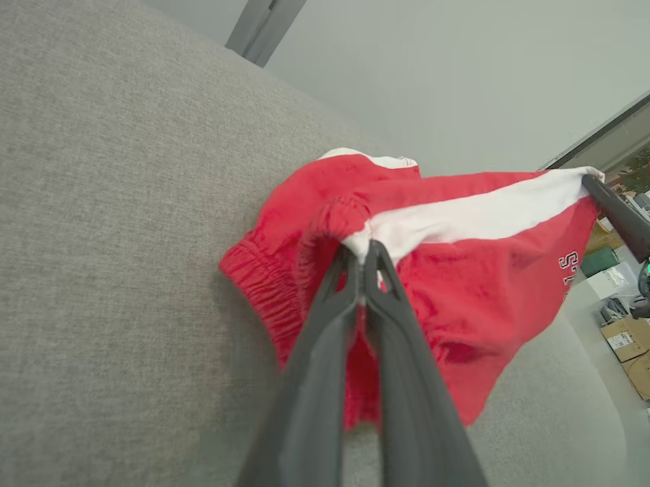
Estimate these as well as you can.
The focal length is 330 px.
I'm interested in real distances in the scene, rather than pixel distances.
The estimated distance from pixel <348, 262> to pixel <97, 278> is 0.101m.
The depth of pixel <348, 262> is 0.093m.
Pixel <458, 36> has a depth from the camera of 0.632m.
